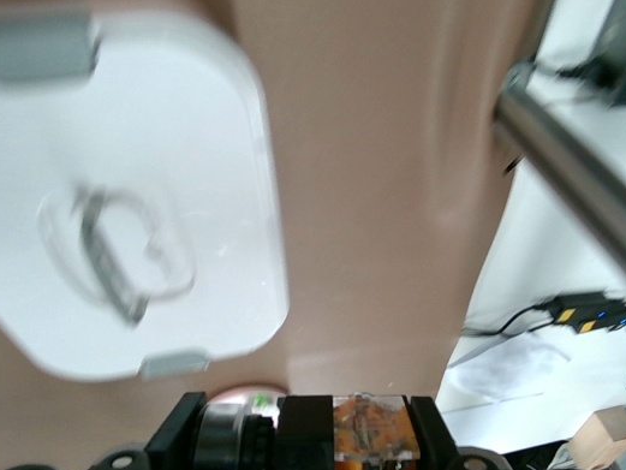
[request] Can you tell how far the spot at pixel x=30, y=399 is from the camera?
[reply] 28 inches
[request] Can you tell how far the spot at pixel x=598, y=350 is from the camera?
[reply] 40 inches
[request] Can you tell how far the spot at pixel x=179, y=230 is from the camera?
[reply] 14 inches
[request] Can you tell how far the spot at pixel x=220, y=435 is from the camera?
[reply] 5 inches
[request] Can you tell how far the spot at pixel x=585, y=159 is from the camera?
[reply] 15 inches
